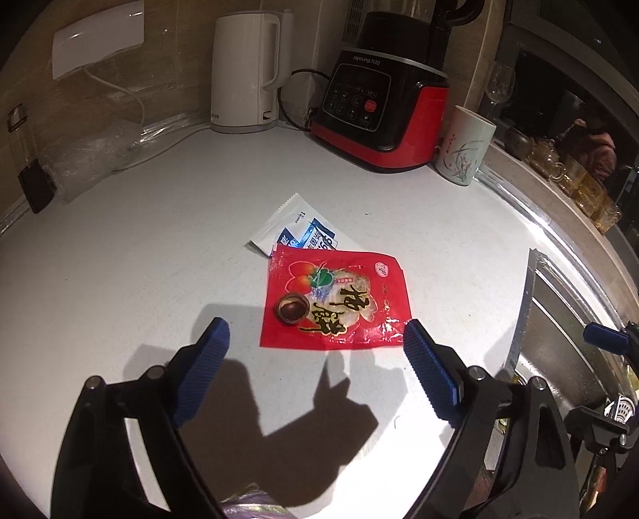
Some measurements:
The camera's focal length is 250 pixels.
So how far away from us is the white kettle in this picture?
The white kettle lies at roughly 0.330 meters from the camera.
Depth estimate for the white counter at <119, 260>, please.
The distance between the lens and the white counter at <119, 260> is 0.197 meters.
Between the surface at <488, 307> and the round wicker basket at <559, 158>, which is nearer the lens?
I'd need a view that shows the round wicker basket, and this one doesn't.
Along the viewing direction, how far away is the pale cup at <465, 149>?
The camera's distance to the pale cup at <465, 149> comes out to 0.338 meters.
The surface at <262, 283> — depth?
The surface at <262, 283> appears at a camera distance of 0.205 meters.
